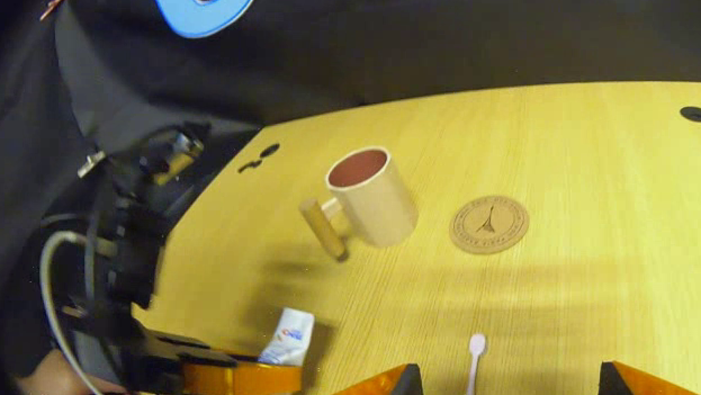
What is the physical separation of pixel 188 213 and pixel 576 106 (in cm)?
83.9

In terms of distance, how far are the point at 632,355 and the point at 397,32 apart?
0.618 m

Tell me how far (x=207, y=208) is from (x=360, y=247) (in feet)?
1.506

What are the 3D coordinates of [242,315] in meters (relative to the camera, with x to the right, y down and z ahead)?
(-0.157, 0.168, 0.449)

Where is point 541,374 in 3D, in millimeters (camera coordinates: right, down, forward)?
(138, 162, 224)

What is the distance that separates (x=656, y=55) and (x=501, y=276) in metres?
0.520

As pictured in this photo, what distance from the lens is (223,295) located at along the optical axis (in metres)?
0.501

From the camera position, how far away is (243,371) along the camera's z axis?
24.5 cm

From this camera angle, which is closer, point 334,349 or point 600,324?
point 600,324

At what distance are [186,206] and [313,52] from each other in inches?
28.60

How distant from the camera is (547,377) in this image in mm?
220

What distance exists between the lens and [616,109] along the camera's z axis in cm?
43.3

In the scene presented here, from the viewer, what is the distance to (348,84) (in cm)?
70.4

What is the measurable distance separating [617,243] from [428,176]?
0.277m

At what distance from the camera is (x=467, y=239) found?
374mm

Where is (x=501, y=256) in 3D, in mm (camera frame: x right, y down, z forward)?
(149, 68, 336)

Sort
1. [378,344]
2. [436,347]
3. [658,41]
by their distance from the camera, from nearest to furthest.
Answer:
[436,347] → [378,344] → [658,41]

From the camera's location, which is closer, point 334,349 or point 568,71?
point 334,349

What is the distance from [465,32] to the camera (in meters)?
0.527

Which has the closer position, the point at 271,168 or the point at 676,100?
the point at 676,100

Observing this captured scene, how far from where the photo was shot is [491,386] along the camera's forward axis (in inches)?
9.40

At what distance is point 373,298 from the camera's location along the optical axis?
1.220 feet

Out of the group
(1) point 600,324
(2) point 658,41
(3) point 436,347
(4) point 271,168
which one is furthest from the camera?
(4) point 271,168
